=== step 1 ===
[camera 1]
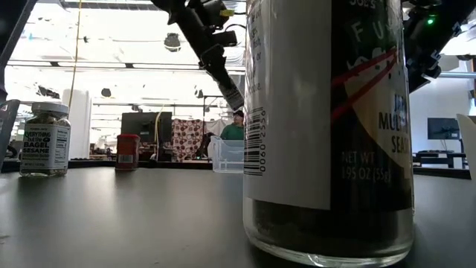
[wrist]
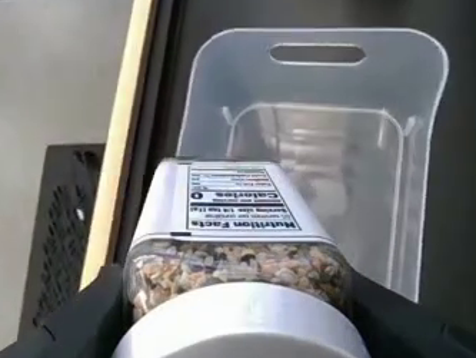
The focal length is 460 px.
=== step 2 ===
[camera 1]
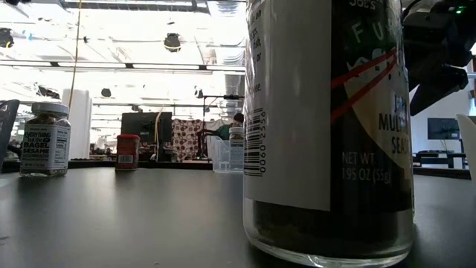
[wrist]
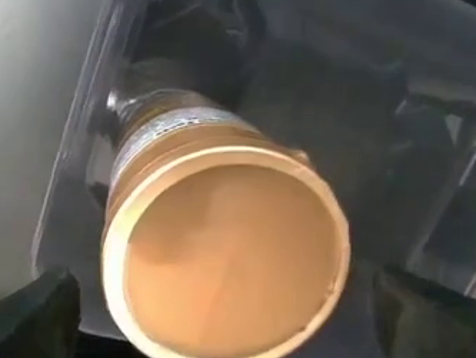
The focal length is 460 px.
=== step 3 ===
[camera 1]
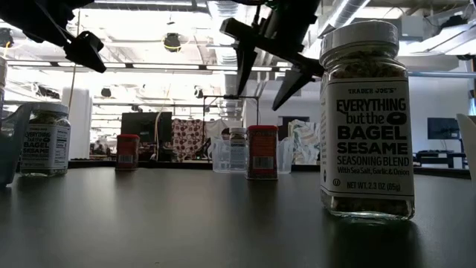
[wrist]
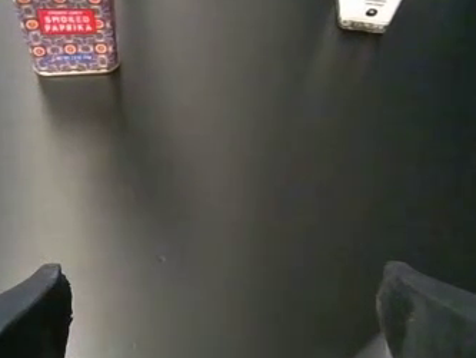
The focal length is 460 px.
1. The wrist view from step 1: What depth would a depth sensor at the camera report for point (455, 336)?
7.2 cm
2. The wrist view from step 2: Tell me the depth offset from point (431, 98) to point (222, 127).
-12.5 cm
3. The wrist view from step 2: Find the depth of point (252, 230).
11.4 cm
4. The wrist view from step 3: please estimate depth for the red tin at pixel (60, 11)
30.2 cm
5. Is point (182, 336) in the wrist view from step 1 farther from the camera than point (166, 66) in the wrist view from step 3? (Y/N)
N
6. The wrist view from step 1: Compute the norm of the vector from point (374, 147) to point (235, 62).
11.2 cm
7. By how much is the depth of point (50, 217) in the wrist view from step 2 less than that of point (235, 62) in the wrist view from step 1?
11.2 cm
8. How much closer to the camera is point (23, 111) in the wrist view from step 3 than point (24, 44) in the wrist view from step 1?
106.7 cm
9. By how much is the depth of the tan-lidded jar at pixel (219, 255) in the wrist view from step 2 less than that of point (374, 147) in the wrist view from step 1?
22.1 cm
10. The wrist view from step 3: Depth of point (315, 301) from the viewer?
28.5 cm
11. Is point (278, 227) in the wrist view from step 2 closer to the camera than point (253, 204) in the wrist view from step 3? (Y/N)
Y
